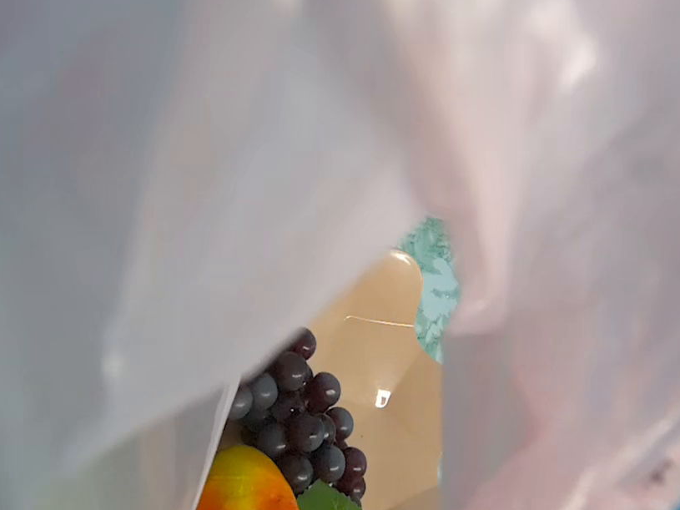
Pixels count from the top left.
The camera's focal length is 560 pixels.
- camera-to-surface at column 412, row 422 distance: 39 centimeters
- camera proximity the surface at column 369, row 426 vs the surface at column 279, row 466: the surface at column 279, row 466
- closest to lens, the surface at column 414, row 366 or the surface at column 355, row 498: the surface at column 355, row 498
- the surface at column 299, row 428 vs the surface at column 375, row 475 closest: the surface at column 299, row 428
